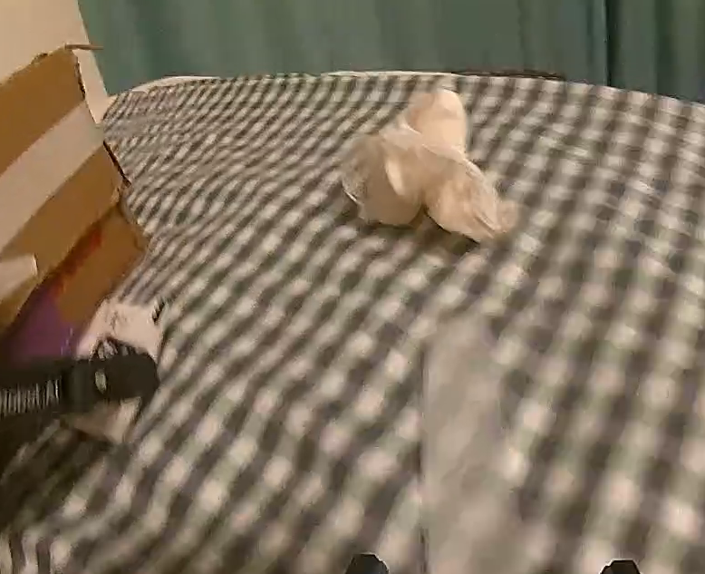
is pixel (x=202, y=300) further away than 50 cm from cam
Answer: no
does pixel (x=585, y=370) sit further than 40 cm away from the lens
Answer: no
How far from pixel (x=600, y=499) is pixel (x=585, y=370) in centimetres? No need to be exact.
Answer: Around 5 cm, point to point.
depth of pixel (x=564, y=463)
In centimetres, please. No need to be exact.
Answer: About 15 cm from the camera.
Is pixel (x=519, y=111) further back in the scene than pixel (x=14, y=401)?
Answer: yes
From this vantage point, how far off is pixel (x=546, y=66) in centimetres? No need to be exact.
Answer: 169 cm from the camera.
